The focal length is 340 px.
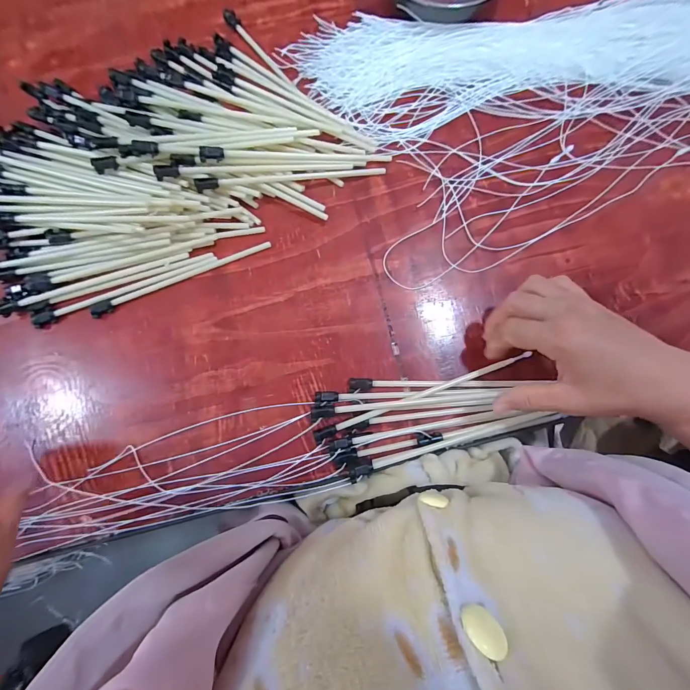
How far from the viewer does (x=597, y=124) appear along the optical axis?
1.225 feet

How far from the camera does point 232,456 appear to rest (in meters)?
0.338

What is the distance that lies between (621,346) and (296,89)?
41.3 cm

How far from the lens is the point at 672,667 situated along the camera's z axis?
0.140 m

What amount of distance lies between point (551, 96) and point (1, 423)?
0.688 meters

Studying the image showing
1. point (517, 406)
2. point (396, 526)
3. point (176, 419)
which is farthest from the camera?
point (176, 419)

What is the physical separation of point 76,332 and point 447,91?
48.3 centimetres

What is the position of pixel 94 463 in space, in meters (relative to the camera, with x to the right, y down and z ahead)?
(-0.251, 0.119, 0.337)

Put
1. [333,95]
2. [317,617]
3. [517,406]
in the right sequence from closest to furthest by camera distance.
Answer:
1. [317,617]
2. [517,406]
3. [333,95]

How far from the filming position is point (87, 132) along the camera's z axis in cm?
34.2

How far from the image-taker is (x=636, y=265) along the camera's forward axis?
0.347 metres

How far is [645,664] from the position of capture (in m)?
0.142

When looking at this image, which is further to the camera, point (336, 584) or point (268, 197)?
point (268, 197)

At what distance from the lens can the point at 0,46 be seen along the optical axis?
40.7 centimetres

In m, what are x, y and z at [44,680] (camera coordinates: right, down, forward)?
(-0.122, 0.135, 0.136)

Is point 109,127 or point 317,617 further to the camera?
point 109,127

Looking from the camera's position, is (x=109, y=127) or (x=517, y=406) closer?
(x=517, y=406)

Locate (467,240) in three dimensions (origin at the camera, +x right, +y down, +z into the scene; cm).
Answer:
(13.1, -11.2, 35.9)

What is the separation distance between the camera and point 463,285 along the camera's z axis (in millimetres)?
353

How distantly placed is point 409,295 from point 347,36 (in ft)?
0.956

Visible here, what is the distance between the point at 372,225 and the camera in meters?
0.366

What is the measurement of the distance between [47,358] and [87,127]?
23.9 centimetres

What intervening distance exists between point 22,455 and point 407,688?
1.321 ft
